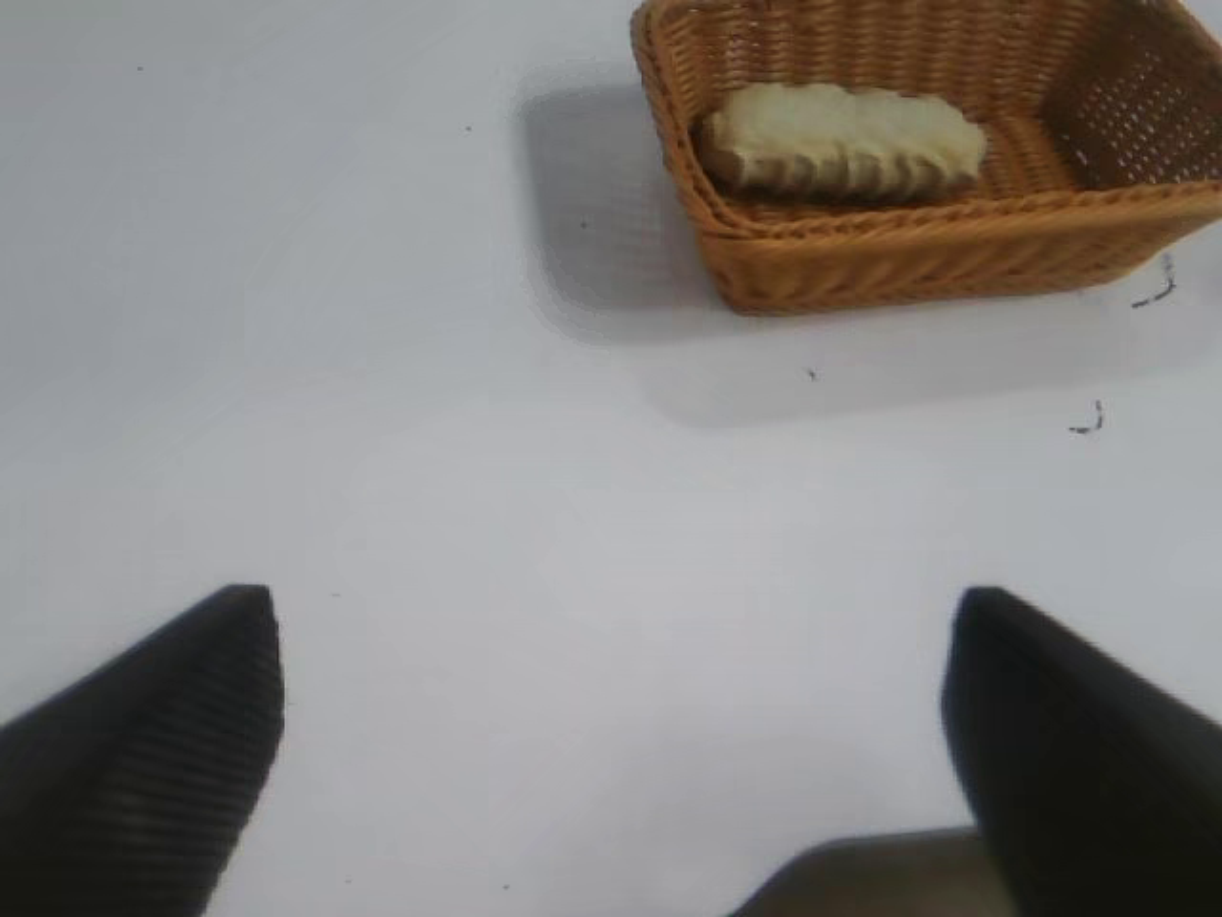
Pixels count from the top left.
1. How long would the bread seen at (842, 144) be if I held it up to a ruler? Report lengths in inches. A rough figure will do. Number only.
5
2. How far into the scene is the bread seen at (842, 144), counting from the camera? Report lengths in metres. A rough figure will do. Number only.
0.44
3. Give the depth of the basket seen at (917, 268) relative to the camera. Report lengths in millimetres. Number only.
408
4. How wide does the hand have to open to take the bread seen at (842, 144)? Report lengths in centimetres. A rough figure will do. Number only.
5
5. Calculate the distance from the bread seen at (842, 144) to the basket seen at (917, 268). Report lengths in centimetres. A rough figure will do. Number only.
7
